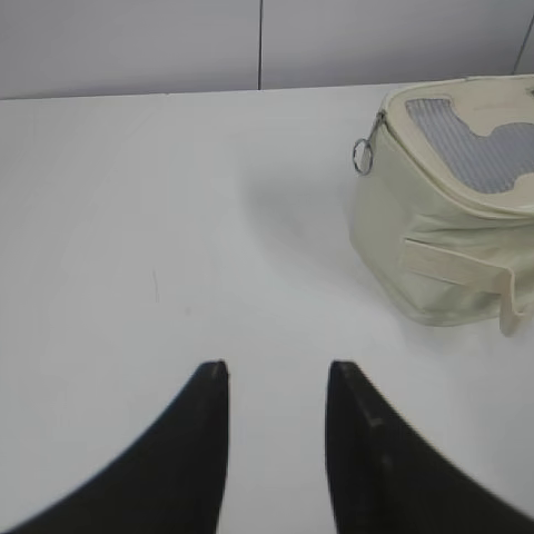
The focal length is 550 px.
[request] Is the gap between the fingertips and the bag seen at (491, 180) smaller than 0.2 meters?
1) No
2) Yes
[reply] 1
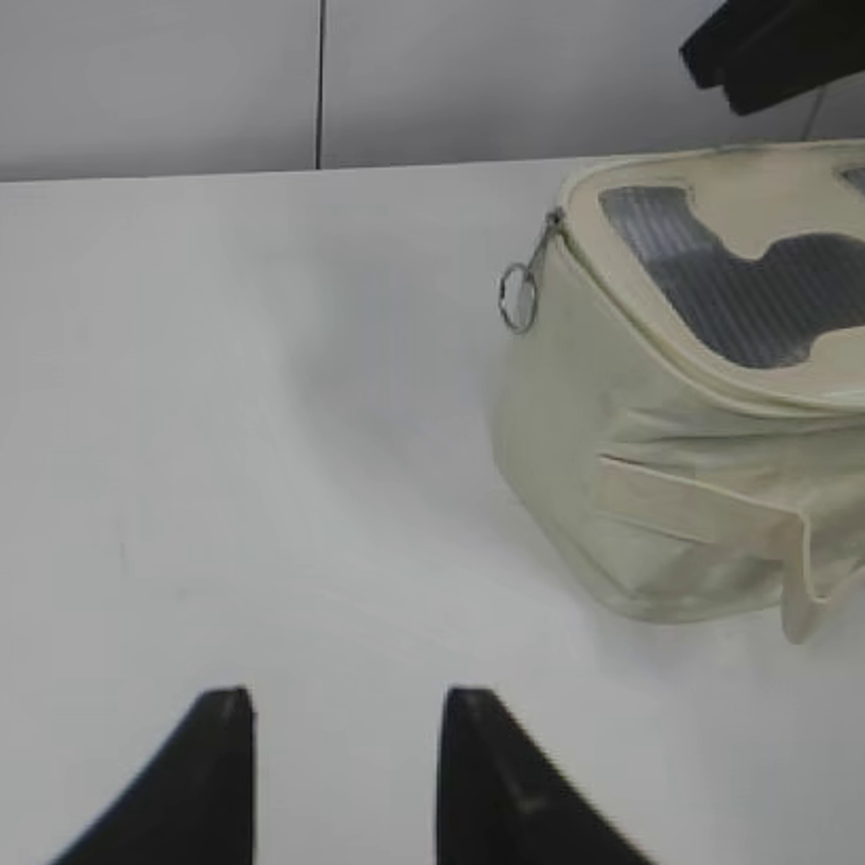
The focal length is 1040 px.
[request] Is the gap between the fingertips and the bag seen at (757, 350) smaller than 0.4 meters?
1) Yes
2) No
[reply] 1
